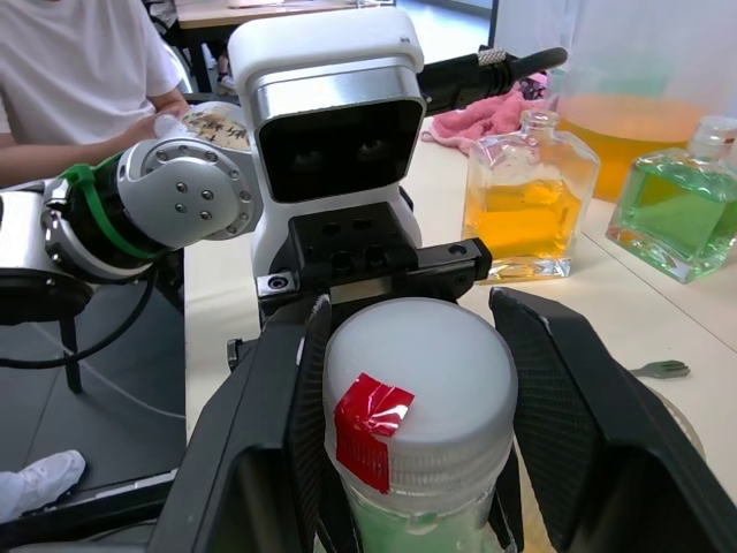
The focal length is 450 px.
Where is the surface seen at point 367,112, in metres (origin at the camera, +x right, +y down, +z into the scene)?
(0.000, -0.037, 0.104)

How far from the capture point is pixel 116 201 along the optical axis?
0.730 feet

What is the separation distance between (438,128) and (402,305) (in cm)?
59.8

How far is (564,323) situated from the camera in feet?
0.25

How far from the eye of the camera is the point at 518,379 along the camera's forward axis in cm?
8.3

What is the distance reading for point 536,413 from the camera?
7.6cm

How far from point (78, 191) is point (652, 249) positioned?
0.45 meters

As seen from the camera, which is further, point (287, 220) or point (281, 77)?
point (287, 220)

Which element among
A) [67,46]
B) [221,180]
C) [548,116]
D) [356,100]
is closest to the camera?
[356,100]

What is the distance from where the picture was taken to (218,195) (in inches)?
8.51

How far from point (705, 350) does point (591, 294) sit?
0.302 ft

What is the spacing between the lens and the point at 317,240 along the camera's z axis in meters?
0.14

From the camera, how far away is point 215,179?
211 millimetres

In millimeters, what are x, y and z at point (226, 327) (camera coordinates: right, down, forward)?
(-114, 44, 361)

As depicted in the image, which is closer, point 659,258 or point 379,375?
point 379,375

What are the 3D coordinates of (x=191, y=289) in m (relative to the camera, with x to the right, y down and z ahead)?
(-0.156, 0.015, 0.396)

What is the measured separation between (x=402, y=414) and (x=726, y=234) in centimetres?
43.5

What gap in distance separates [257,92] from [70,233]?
182 mm

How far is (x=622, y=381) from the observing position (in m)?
0.06

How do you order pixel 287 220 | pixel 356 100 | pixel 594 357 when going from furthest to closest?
1. pixel 287 220
2. pixel 356 100
3. pixel 594 357

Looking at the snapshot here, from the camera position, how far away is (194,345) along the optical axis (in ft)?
1.14

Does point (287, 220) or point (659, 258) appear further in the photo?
point (659, 258)

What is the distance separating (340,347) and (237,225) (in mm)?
162
